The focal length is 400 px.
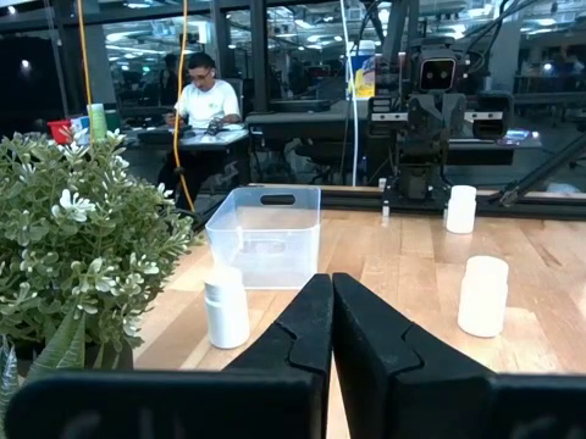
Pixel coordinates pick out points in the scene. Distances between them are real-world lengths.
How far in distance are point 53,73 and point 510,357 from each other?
3549mm

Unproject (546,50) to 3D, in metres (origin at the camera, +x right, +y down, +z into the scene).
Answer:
(1.503, -1.004, 2.362)

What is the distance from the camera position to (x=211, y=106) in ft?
7.746

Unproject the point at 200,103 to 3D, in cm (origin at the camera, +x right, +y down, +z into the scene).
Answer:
(-55.0, -69.3, 234.9)

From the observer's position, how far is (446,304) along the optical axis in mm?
443

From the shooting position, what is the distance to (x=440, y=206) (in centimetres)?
70.1

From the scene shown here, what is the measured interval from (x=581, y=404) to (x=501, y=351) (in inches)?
15.05

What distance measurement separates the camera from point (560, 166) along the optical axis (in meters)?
0.643

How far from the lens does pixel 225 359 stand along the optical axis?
1.201 feet

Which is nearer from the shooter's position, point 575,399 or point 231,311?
point 575,399

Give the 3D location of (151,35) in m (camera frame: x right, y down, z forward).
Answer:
(-1.067, -1.388, 2.969)

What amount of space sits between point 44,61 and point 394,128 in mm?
3317

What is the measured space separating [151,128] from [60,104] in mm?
1144

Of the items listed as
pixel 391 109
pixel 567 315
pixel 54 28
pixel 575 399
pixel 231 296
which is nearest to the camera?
pixel 575 399

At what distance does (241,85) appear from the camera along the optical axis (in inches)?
100.37

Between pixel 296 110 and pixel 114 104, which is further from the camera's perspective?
pixel 114 104

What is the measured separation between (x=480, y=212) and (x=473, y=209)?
90 mm

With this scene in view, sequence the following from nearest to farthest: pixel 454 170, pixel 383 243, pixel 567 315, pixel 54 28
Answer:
1. pixel 567 315
2. pixel 383 243
3. pixel 454 170
4. pixel 54 28

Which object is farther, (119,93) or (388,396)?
(119,93)

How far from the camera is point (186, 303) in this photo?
0.467m

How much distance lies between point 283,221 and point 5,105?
3414mm

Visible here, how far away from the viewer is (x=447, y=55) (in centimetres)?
54.0

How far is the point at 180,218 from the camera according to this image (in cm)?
29.0
